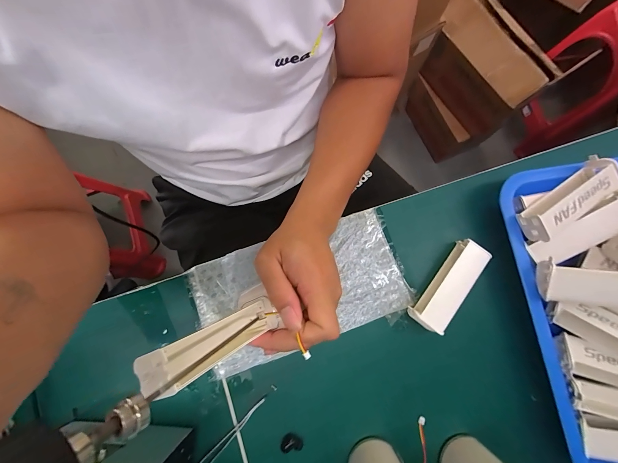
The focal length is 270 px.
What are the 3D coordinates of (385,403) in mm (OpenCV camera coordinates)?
(85, 191, 304)

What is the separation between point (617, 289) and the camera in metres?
0.286

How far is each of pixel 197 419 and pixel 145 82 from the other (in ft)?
1.001

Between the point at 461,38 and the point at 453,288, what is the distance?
0.878 m

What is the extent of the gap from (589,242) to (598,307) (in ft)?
0.225

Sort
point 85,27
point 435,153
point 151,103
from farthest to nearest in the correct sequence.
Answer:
point 435,153 → point 151,103 → point 85,27

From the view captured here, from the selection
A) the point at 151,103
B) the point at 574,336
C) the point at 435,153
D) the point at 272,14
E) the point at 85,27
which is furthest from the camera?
the point at 435,153

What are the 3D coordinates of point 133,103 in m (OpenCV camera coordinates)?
(-0.138, -0.101, 0.214)

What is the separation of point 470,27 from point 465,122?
10.59 inches

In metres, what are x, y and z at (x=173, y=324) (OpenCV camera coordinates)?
(-0.148, 0.101, 0.299)

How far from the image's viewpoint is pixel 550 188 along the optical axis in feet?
1.003

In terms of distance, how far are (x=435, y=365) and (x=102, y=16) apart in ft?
1.353

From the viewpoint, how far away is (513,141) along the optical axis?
1.127 meters

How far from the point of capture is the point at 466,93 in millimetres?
889

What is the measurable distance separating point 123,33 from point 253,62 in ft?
0.289

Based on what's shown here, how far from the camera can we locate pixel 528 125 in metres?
1.065

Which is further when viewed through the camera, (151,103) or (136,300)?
(136,300)

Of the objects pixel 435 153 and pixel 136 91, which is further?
pixel 435 153

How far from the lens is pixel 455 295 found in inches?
11.31

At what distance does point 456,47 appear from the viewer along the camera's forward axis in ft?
2.743

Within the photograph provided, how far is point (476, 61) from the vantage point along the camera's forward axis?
2.678ft

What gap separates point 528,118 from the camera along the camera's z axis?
1078 millimetres

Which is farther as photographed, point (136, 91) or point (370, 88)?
point (370, 88)
